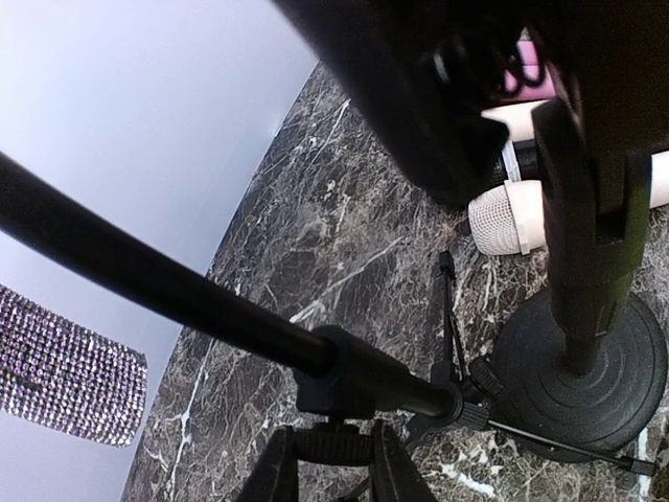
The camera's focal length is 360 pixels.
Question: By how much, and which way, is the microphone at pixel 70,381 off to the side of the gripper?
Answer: Left: 7.8 centimeters

